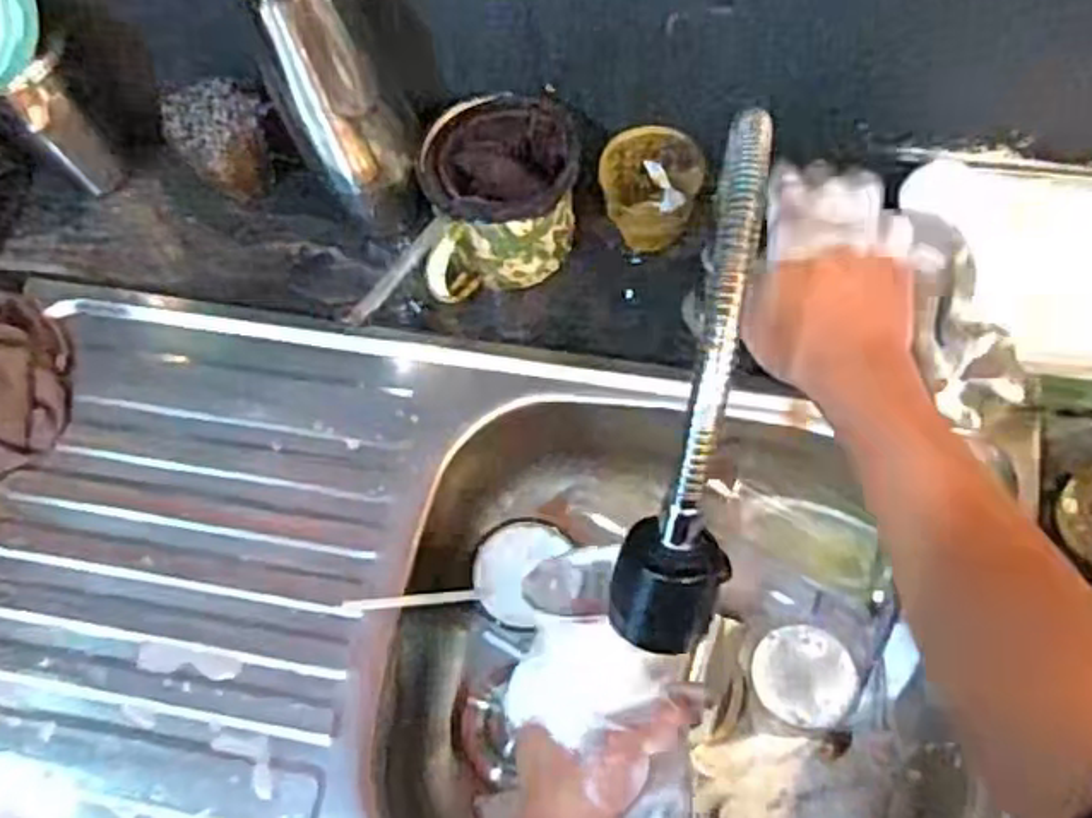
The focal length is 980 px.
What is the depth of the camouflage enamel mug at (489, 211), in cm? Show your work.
Edge pixels: (498, 93), (498, 290)
Physical size ≈ 13.9 cm
Size in pixels = 290 − 93 = 197 px
Distance = focal length × physical size / size in pixels = 980 × 13.9 / 197 = 69.1 cm
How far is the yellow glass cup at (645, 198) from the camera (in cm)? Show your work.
Edge pixels: (652, 124), (652, 255)
Physical size ≈ 9.4 cm
Size in pixels = 255 − 124 = 131 px
Distance = focal length × physical size / size in pixels = 980 × 9.4 / 131 = 70.3 cm
